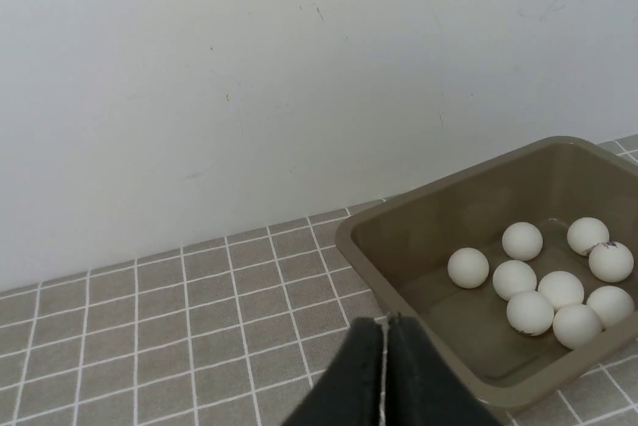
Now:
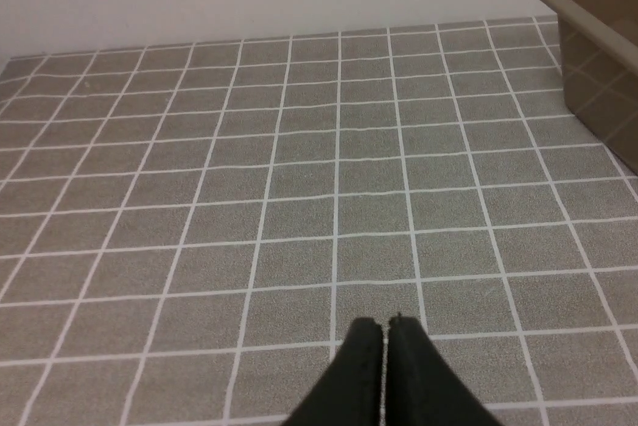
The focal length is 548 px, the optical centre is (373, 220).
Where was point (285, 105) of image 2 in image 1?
[139, 349]
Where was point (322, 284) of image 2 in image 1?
out of view
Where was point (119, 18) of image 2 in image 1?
out of view
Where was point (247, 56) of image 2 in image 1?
[95, 293]
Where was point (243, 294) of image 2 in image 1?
out of view
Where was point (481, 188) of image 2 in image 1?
hidden
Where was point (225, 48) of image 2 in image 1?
[72, 286]
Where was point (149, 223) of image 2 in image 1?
out of view
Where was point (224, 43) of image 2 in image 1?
[70, 280]
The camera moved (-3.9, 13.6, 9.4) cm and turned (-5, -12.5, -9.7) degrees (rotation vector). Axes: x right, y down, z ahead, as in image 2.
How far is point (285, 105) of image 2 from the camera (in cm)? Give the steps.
Same point in image 1: (139, 349)
Lens distortion: small
With the camera's turn undone = (139, 349) rotated by (5, 12.5, 9.7) degrees = (259, 264)
Disparity in y = 264 - 105 = 159 px
Pixels from centre = 264 - 220 = 44 px
Depth = (focal length · move down - pixels from centre · move ahead) / disparity = (548 · 13.6 - 44 · 9.4) / 159 = (7452.8 - 413.6) / 159 = 7039.2 / 159 = 44.3 cm
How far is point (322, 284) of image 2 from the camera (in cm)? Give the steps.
Same point in image 1: out of view, so can't triangulate
Depth by eye ≈ 30.7 cm
